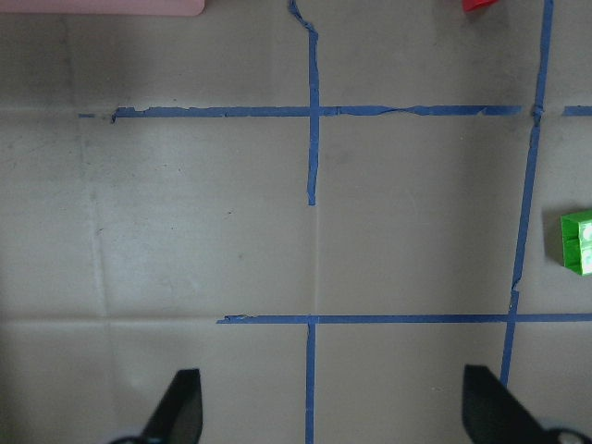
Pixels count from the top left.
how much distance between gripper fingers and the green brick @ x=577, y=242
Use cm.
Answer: 42.0 centimetres
